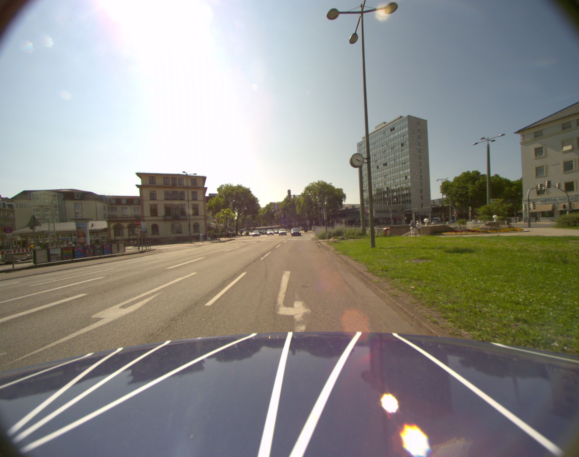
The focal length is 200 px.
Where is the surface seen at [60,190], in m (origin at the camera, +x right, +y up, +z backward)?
(-71.81, 12.66, -63.47)

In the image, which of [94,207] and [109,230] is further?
[94,207]

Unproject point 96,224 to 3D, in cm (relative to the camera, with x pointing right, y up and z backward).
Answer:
(-4632, 142, -4844)

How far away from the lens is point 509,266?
524cm

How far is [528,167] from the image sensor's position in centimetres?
4023

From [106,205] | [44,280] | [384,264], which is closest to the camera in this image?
[384,264]

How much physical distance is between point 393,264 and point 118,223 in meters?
55.6

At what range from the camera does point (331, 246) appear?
15.2 m

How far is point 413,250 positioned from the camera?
29.1 feet

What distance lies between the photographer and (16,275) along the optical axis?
10510 millimetres

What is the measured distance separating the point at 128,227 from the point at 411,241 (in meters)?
54.3

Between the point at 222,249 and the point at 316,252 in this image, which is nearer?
the point at 316,252

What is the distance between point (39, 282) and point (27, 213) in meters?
81.4

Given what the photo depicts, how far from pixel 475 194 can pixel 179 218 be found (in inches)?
4068

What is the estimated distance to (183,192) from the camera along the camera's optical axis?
162 feet

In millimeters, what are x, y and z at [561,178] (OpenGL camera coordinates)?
(48947, 9458, -36753)

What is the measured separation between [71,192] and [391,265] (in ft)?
297

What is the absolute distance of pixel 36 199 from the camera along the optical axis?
5670cm

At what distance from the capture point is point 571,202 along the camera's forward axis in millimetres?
35756

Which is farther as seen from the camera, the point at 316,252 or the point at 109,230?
the point at 109,230

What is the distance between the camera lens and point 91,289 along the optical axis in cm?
632

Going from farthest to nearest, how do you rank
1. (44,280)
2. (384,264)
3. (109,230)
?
(109,230), (44,280), (384,264)

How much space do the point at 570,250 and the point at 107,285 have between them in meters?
14.9
